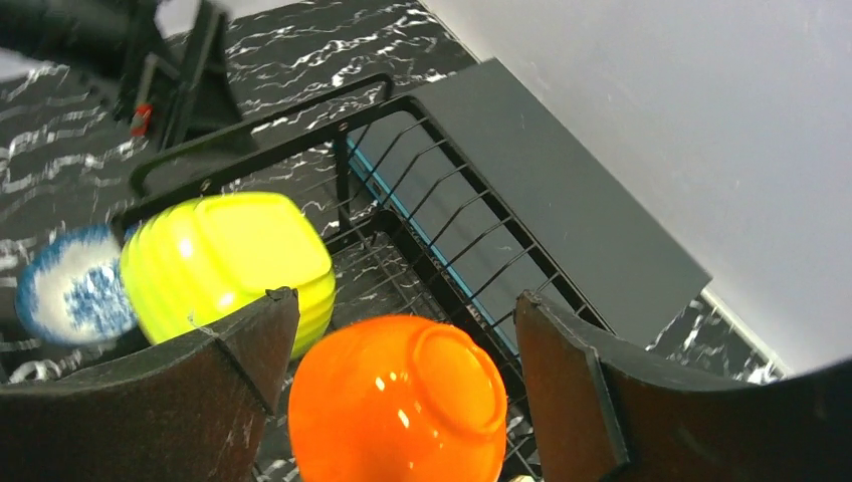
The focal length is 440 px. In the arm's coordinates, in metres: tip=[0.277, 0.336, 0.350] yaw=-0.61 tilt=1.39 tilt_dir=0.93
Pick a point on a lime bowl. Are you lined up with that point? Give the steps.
Lime bowl: at (226, 256)
Spot straight below the gripper: (391, 339)
Gap right in the image ~ -0.077 m
Gap up in the image ~ 0.037 m
Image right, in the arm's axes = (cos(yaw), sin(yaw)) = (cos(-0.61), sin(-0.61)) = (0.820, -0.573)
Image up, in the arm's axes = (-sin(yaw), cos(yaw)) = (0.573, 0.820)
Move = gap right * image right + gap up * image up = -0.077 * (0.820, -0.573) + 0.037 * (0.573, 0.820) = (-0.042, 0.074) m
New position = tip + move = (0.277, 0.336) + (-0.042, 0.074) = (0.235, 0.410) m
Distance to move = sqrt((-0.042)**2 + 0.074**2) = 0.085 m
Lined up (within 0.02 m)? 0.085 >= 0.02, so no
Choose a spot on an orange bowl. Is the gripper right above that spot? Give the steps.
Orange bowl: at (402, 403)
Spot straight below the gripper: (391, 339)
Gap right in the image ~ 0.004 m
Gap up in the image ~ -0.027 m
Image right, in the arm's axes = (cos(yaw), sin(yaw)) = (cos(-0.61), sin(-0.61)) = (0.820, -0.573)
Image up, in the arm's axes = (-sin(yaw), cos(yaw)) = (0.573, 0.820)
Move = gap right * image right + gap up * image up = 0.004 * (0.820, -0.573) + (-0.027) * (0.573, 0.820) = (-0.012, -0.024) m
New position = tip + move = (0.277, 0.336) + (-0.012, -0.024) = (0.265, 0.312) m
Distance to move = sqrt((-0.012)**2 + (-0.024)**2) = 0.027 m
Lined up (within 0.02 m)? 0.027 >= 0.02, so no
